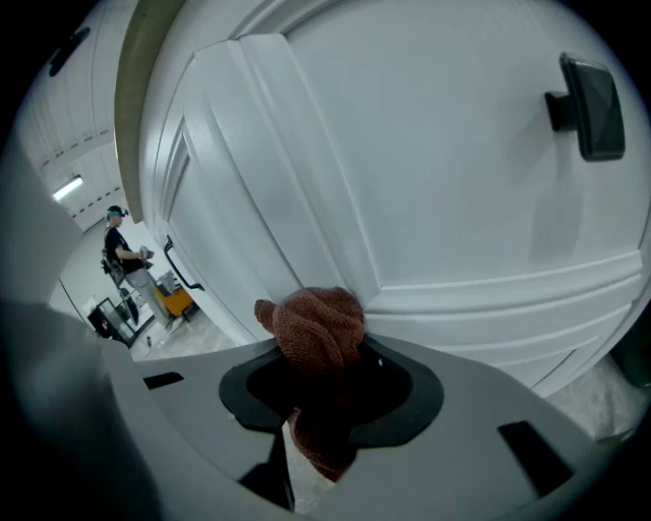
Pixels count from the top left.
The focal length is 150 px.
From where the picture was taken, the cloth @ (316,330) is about 8 centimeters away.
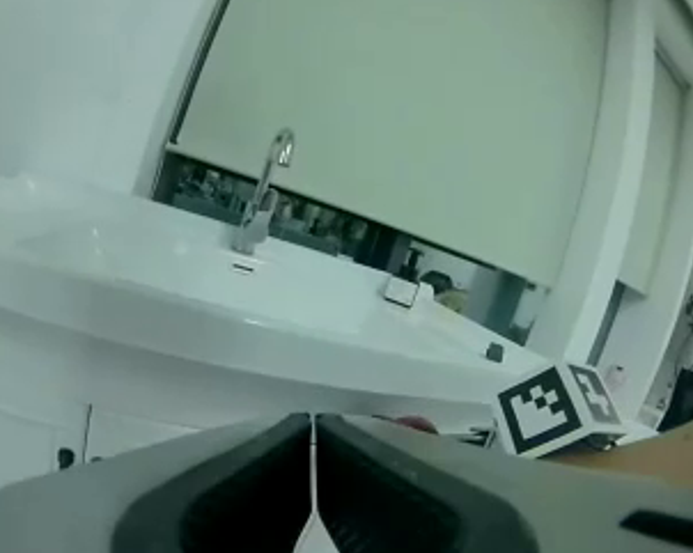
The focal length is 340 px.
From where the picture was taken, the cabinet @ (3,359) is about 23 centimeters away.
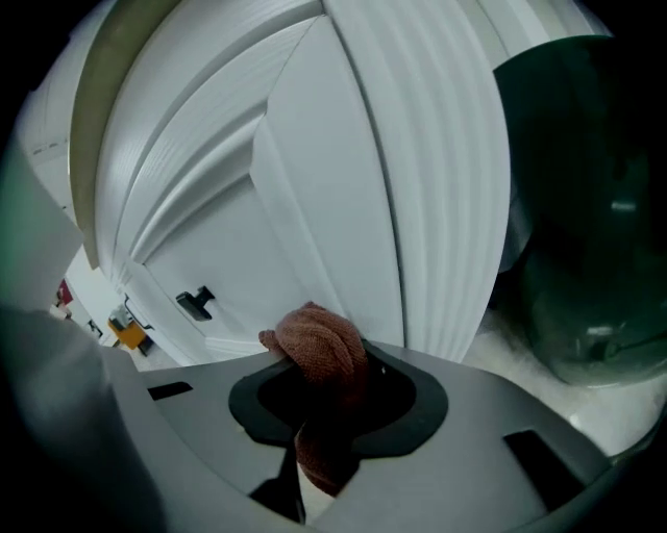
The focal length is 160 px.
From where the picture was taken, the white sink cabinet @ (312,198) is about 6 centimeters away.
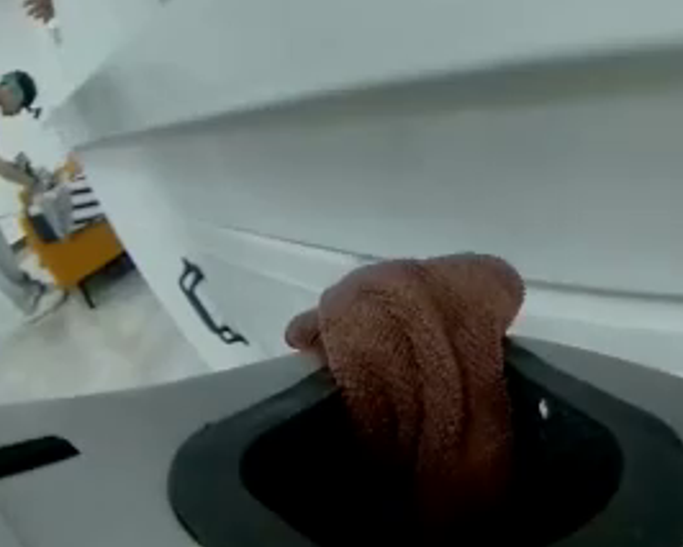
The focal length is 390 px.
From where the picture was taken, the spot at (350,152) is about 17 centimeters away.
